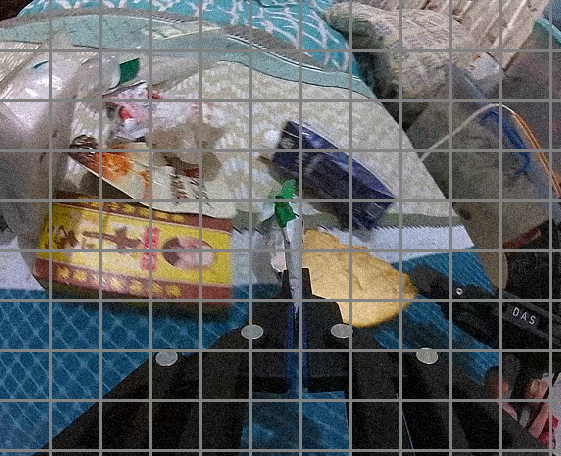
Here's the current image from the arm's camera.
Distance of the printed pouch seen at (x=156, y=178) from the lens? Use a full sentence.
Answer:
Along the camera's viewing axis, the printed pouch seen at (x=156, y=178) is 0.170 meters out.
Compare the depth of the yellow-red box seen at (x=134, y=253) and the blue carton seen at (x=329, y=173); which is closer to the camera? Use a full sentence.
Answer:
Of the two, the yellow-red box seen at (x=134, y=253) and the blue carton seen at (x=329, y=173), the one nearest the camera is the yellow-red box.
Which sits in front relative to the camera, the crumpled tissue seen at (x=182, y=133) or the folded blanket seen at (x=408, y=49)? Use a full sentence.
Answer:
Between the crumpled tissue seen at (x=182, y=133) and the folded blanket seen at (x=408, y=49), the lens is nearest to the crumpled tissue.
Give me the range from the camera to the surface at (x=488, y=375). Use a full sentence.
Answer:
From the viewpoint of this photo, the surface at (x=488, y=375) is 0.153 meters away.
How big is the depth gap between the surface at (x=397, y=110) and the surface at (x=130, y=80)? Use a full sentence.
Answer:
Relative to the camera, the surface at (x=397, y=110) is deeper than the surface at (x=130, y=80) by 0.429 meters.
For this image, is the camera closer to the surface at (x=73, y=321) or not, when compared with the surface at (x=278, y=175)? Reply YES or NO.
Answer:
YES
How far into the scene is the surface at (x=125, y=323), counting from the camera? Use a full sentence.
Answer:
The surface at (x=125, y=323) has a depth from the camera of 0.137 meters.
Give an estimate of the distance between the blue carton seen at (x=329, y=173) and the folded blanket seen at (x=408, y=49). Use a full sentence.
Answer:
The distance of the blue carton seen at (x=329, y=173) from the folded blanket seen at (x=408, y=49) is about 0.576 meters.
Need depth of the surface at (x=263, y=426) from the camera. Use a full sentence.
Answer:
In camera coordinates, the surface at (x=263, y=426) has a depth of 0.138 meters.
